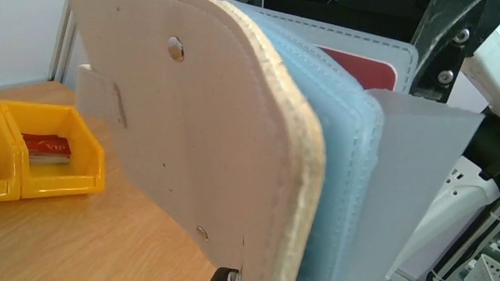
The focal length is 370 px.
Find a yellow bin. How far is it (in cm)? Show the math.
Location: (81, 176)
Edges: (19, 149), (98, 142)
Apparent span = sqrt((98 - 19)^2 + (149 - 142)^2) = 79 px
Actual span ≈ 12.1 cm
Depth = focal length * actual span / apparent span = 370 * 12.1 / 79 = 56.7 cm
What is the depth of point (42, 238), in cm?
48.9
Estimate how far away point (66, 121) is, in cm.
65.4
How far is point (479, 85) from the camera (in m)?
0.367
